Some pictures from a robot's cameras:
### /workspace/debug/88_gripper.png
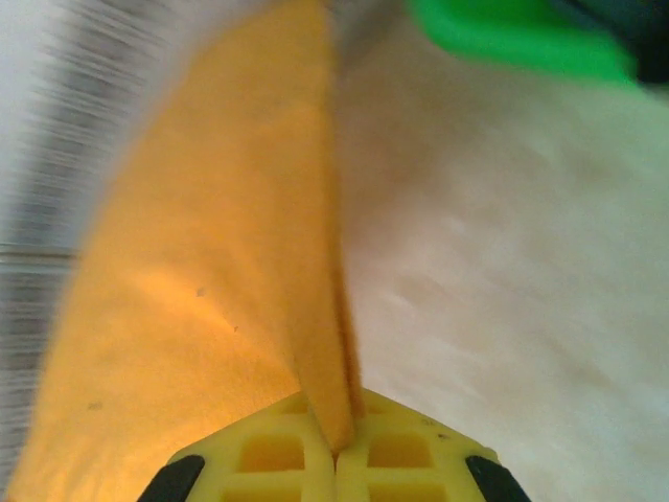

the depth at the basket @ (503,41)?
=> 212 mm.
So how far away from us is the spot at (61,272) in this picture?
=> 775 mm.
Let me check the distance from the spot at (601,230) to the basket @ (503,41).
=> 132 mm.
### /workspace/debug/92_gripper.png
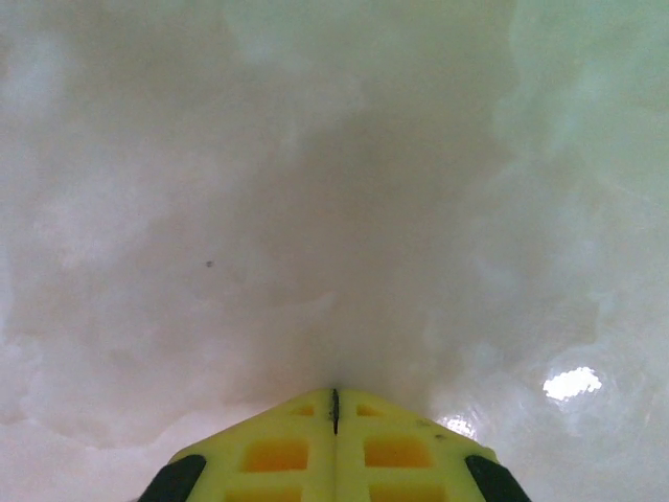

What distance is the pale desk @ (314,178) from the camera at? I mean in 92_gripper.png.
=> 84 mm.
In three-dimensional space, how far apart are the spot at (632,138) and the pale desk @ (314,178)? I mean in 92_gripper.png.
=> 63 mm.
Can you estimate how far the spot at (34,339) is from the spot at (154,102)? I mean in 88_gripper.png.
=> 508 mm.
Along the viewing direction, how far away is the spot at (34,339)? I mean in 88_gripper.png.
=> 711 mm.
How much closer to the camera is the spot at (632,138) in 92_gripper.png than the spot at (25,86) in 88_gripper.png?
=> 345 mm.
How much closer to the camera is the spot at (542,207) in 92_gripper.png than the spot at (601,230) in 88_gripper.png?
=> 173 mm.
